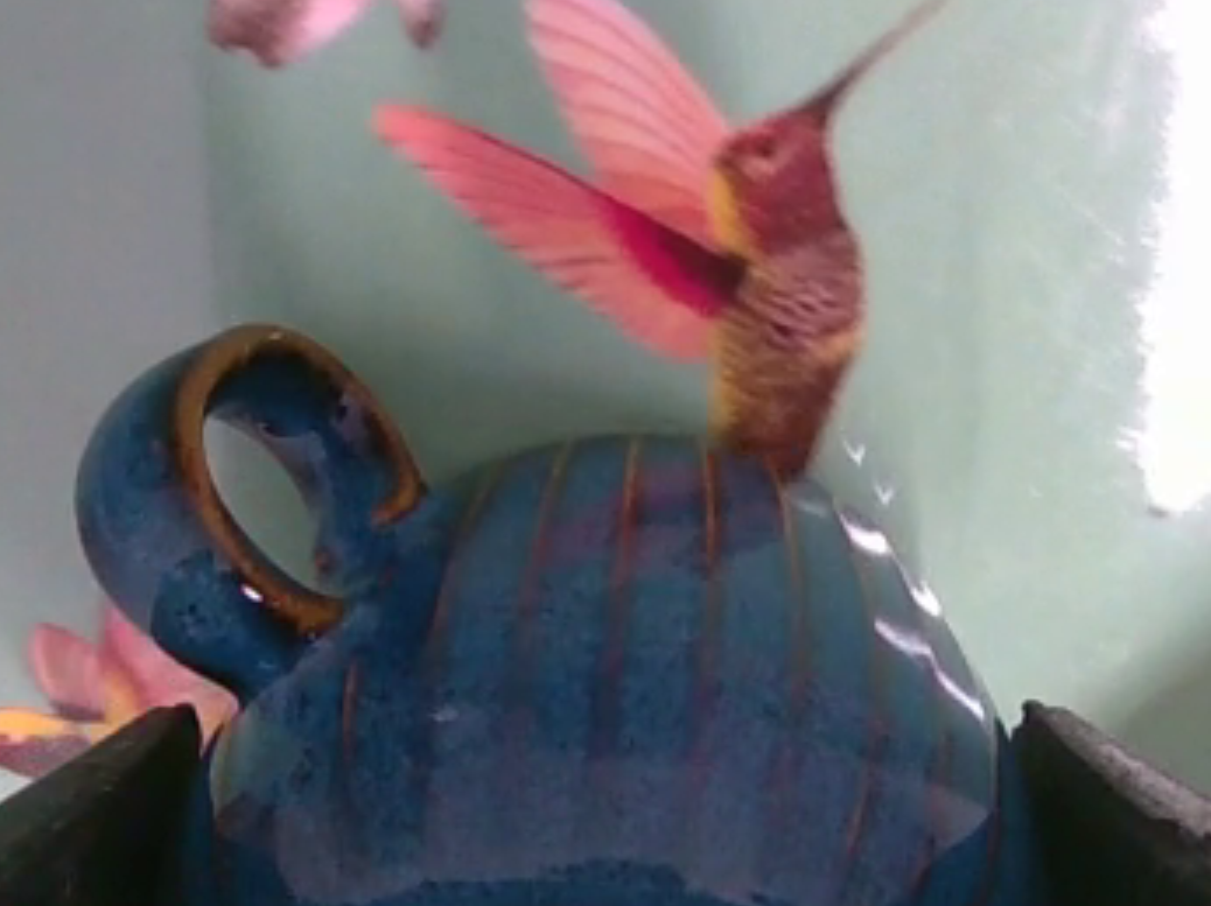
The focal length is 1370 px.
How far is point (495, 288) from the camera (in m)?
0.142
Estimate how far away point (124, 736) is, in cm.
13.4
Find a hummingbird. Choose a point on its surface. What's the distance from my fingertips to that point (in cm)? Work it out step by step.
Where the fingertips would meet: at (617, 739), depth ≈ 14.9 cm
Hummingbird: at (712, 201), depth ≈ 13.7 cm
Ahead = object depth − fingertip depth = 13.7 − 14.9 = -1.2 cm
Right of the fingertips ≈ 1.0 cm
Down from the fingertips ≈ -5.5 cm
Total distance = √(ahead² + right² + down²) = √((-1.2)² + 1.0² + (-5.5)²) = 5.7 cm
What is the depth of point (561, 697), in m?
0.102
